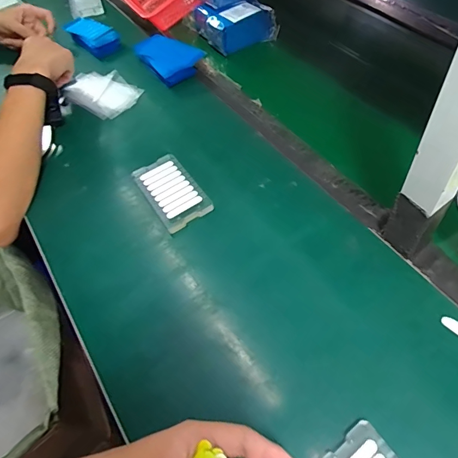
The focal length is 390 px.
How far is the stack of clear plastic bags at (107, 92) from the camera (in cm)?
71.5
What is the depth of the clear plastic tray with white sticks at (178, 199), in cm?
55.1
